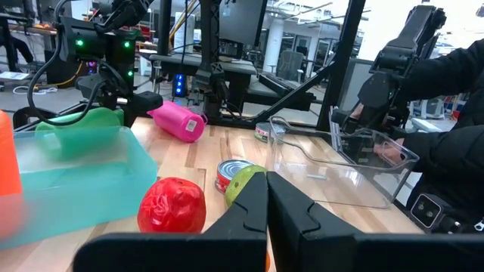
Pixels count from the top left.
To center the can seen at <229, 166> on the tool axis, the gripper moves 3.8 centimetres left and 14.4 centimetres down.
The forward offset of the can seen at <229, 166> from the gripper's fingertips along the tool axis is 30.4 centimetres.
